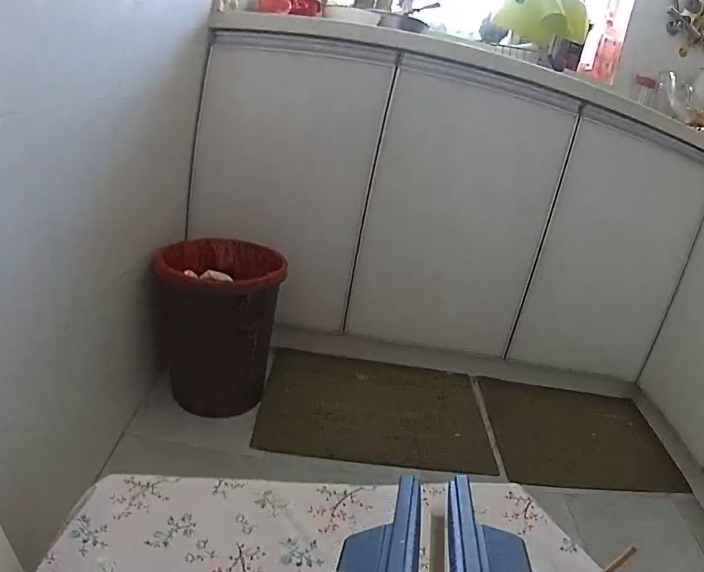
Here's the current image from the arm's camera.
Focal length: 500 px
Q1. Verify: the point at column 160, row 559 has smaller depth from the camera than the point at column 551, row 315. True or false?
A1. true

Q2. What's farther from the viewpoint: the point at column 656, row 15 or the point at column 376, row 264?
A2. The point at column 656, row 15, by depth.

Q3. In this image, is the point at column 413, row 213 over 90 inches away from the camera? True or false?
A3. false

Q4. What's the depth to the point at column 489, row 459? Give it in inches. Round it.
A4. 37 inches.

Q5. Estimate the distance from the camera to the point at column 632, row 274. Give it in inches. Round it.
A5. The depth is 42 inches.

